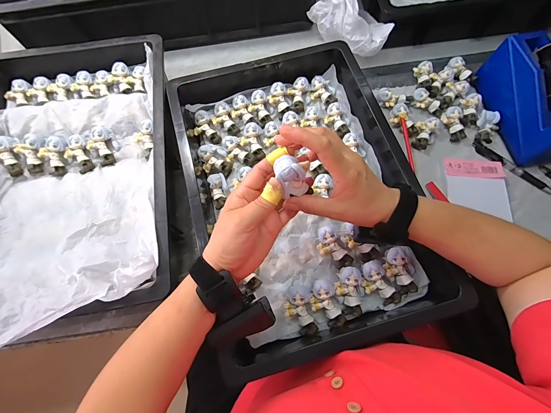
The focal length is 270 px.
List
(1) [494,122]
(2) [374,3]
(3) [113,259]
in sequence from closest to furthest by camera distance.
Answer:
(3) [113,259]
(1) [494,122]
(2) [374,3]

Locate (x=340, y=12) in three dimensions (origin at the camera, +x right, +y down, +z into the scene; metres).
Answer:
(0.120, -0.355, 0.498)

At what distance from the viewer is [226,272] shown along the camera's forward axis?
260 mm

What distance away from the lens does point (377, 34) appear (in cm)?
50.2

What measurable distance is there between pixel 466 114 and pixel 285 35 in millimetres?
395

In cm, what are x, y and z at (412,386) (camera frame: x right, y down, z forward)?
(11.8, 15.6, 23.4)

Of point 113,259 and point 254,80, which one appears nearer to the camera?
point 113,259

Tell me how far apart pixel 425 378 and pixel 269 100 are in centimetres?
43.2

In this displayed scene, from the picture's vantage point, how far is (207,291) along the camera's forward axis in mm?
255

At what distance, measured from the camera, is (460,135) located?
0.471 metres

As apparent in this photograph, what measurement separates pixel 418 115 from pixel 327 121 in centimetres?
18.3

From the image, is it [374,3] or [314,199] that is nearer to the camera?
[314,199]

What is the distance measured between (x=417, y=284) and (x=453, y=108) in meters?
0.322

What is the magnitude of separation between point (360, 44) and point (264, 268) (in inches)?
17.40

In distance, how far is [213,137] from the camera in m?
0.469

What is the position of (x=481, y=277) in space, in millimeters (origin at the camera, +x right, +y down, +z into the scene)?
(231, 79, 305)

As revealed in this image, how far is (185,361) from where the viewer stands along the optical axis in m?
0.280

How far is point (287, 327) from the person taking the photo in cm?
37.3

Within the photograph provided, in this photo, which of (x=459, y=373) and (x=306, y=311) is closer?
(x=459, y=373)

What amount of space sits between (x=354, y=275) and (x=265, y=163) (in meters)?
0.197

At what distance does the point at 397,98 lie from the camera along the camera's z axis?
49.8cm

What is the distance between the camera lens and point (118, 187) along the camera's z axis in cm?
43.6

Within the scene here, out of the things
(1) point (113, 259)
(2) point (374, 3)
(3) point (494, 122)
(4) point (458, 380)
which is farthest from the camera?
(2) point (374, 3)
